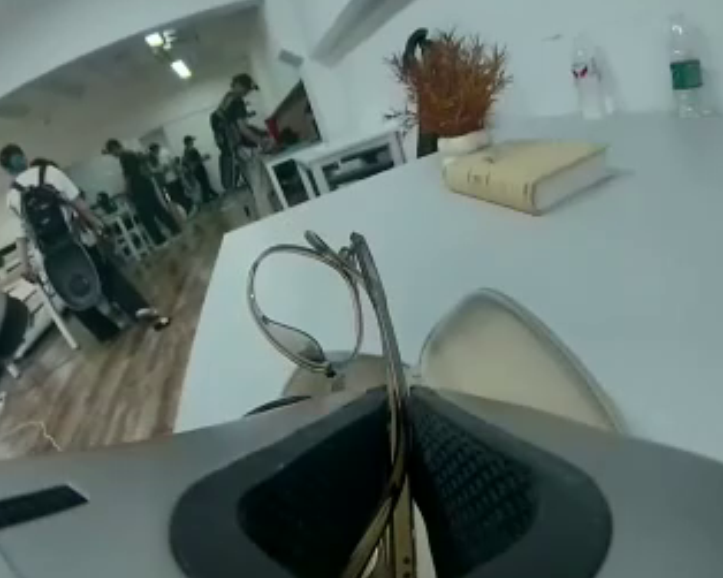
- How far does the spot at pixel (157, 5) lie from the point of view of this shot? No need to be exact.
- Approximately 197 centimetres.
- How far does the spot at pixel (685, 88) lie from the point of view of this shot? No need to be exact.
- Approximately 44 centimetres.
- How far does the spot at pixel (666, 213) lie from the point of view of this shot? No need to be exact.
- Approximately 27 centimetres.
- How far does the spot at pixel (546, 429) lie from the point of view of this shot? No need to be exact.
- Approximately 8 centimetres.
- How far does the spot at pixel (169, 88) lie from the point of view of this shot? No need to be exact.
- Approximately 352 centimetres.
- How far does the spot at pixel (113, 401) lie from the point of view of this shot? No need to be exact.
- Approximately 176 centimetres.
